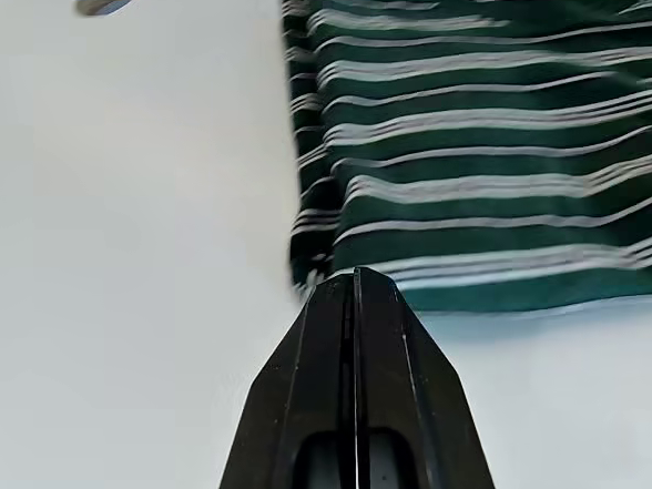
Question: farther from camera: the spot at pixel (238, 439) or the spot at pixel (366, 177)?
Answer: The spot at pixel (366, 177)

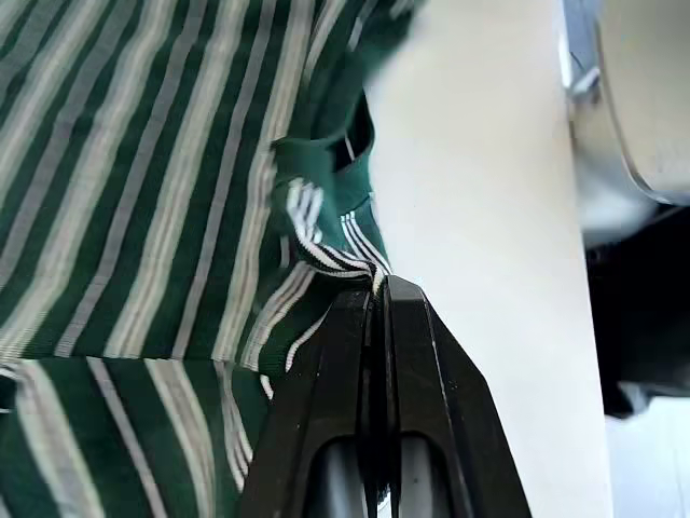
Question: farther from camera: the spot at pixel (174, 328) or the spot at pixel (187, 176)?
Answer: The spot at pixel (187, 176)

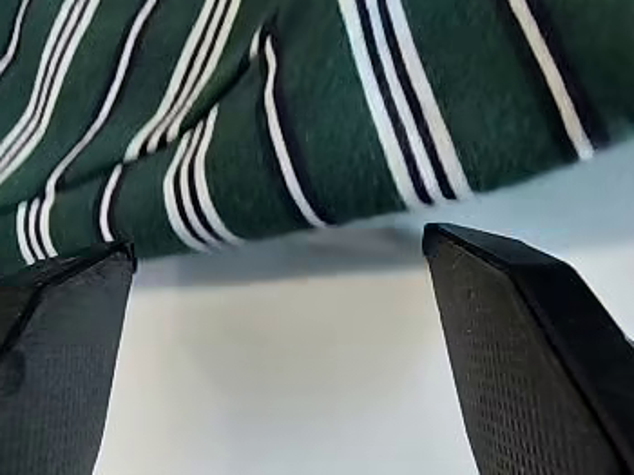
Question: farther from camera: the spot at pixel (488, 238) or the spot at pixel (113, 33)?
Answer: The spot at pixel (113, 33)

